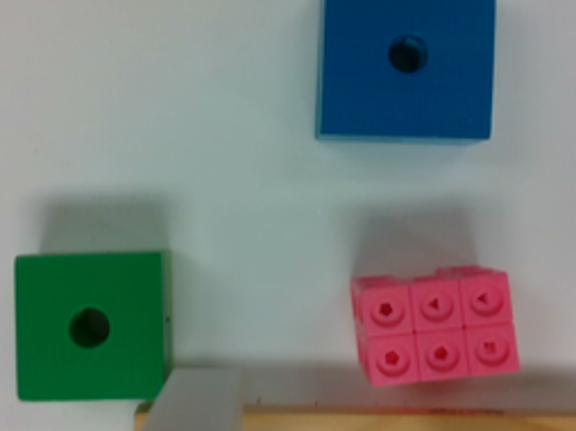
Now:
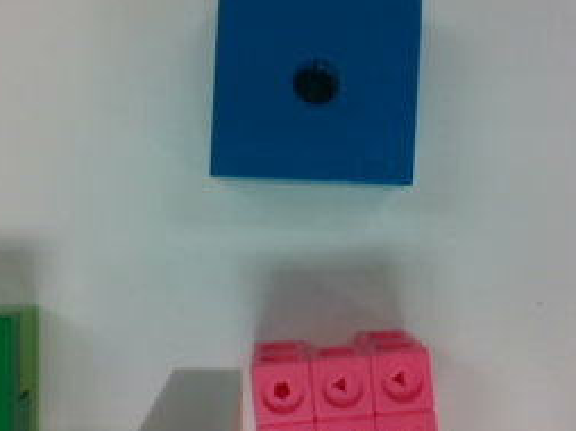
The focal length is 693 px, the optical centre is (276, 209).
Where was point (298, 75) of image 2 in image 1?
[392, 49]
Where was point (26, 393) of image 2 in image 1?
[168, 319]
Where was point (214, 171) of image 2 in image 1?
[324, 130]
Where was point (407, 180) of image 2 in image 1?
[485, 134]
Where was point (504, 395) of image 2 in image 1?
[564, 319]
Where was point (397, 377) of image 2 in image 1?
[482, 297]
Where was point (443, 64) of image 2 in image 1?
[508, 39]
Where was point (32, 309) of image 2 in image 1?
[167, 252]
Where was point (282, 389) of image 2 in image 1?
[386, 307]
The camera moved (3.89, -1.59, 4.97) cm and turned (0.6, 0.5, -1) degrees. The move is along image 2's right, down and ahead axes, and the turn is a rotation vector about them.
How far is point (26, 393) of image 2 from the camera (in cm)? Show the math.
Match in image 1: (168, 319)
Lens distortion: small
With the camera's turn undone = (168, 319) rotated by (-0.6, -0.5, 1) degrees = (160, 325)
Disparity in x = 160 - 26 = 134 px
Pixels from centre = 160 - 276 = -116 px
Depth = (focal length · move right - pixels from centre · move ahead) / disparity = (693 · 3.89 - (-116) · 4.97) / 134 = (2695.77 - (-576.52)) / 134 = 3272.29 / 134 = 24.4 cm
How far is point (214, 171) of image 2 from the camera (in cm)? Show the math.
Match in image 1: (324, 130)
Lens distortion: small
With the camera's turn undone = (324, 130) rotated by (-0.6, -0.5, 1) degrees = (319, 138)
Disparity in x = 319 - 214 = 105 px
Pixels from centre = 319 - 276 = 43 px
Depth = (focal length · move right - pixels from centre · move ahead) / disparity = (693 · 3.89 - 43 · 4.97) / 105 = (2695.77 - 213.71) / 105 = 2482.06 / 105 = 23.6 cm
